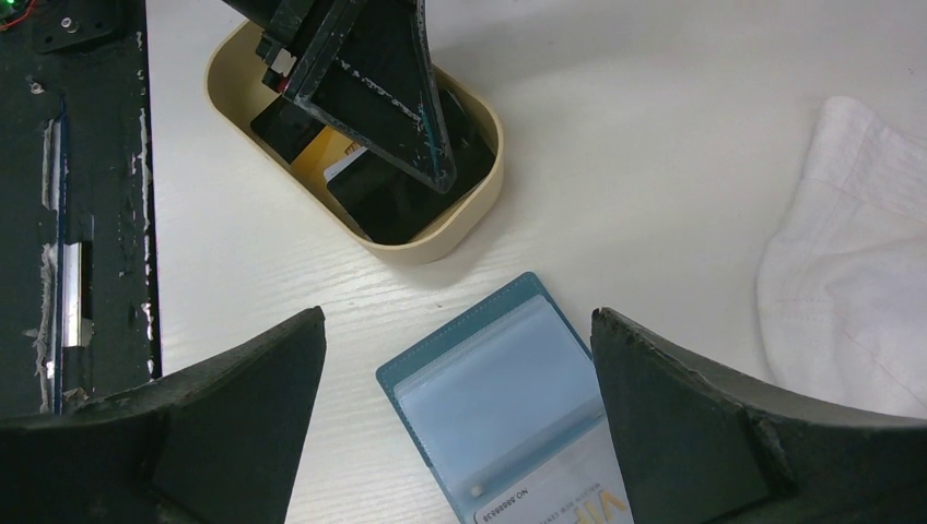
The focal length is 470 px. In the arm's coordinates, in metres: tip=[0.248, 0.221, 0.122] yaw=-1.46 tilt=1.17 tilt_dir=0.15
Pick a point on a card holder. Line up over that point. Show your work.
Card holder: pixel (491, 386)
Where the gripper would land: (479, 350)
Offset right in the image ~ 0.006 m
Offset up in the image ~ -0.019 m
Image right, in the arm's axes = (cos(yaw), sin(yaw)) = (cos(-1.46), sin(-1.46)) = (0.111, -0.994)
Image up, in the arm's axes = (-sin(yaw), cos(yaw)) = (0.994, 0.111)
Move = offset right * image right + offset up * image up = 0.006 * (0.111, -0.994) + (-0.019) * (0.994, 0.111) = (-0.018, -0.008) m
New position = tip + move = (0.248, 0.221) + (-0.018, -0.008) = (0.230, 0.213) m
Length of the move = sqrt((-0.018)**2 + (-0.008)**2) = 0.01970 m
Lined up already (within 0.02 m)? 0.01970 < 0.02, so yes
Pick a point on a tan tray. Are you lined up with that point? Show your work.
Tan tray: pixel (239, 95)
Where the gripper would land: (479, 350)
Offset right in the image ~ -0.155 m
Offset up in the image ~ 0.166 m
Image right, in the arm's axes = (cos(yaw), sin(yaw)) = (cos(-1.46), sin(-1.46)) = (0.111, -0.994)
Image up, in the arm's axes = (-sin(yaw), cos(yaw)) = (0.994, 0.111)
Move = offset right * image right + offset up * image up = -0.155 * (0.111, -0.994) + 0.166 * (0.994, 0.111) = (0.148, 0.172) m
New position = tip + move = (0.248, 0.221) + (0.148, 0.172) = (0.396, 0.393) m
Length of the move = sqrt(0.148**2 + 0.172**2) = 0.227 m
Lined up (within 0.02 m)? 0.227 >= 0.02, so no
